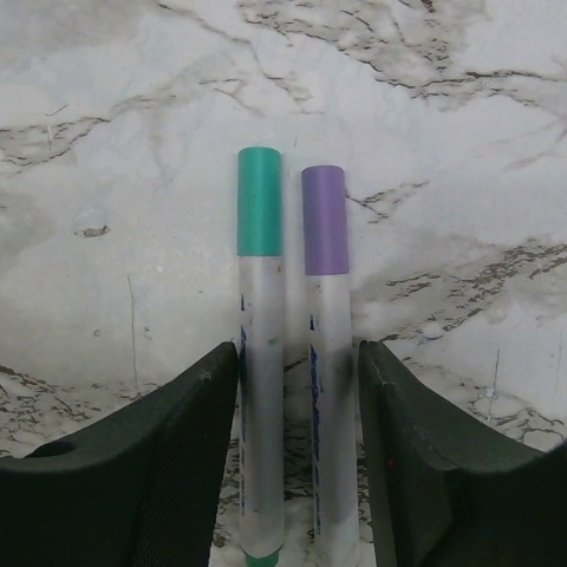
After a 6 centimeters push forward along its pointing axis, is the end effector still shy of the teal cap at (x=260, y=160)?
no
you're the gripper. is the purple cap at (x=323, y=177) less than 8 centimeters from your fingertips?
yes
Right or left: which way to slide the gripper toward the teal cap at (x=260, y=160)?
Left for the teal cap at (x=260, y=160).
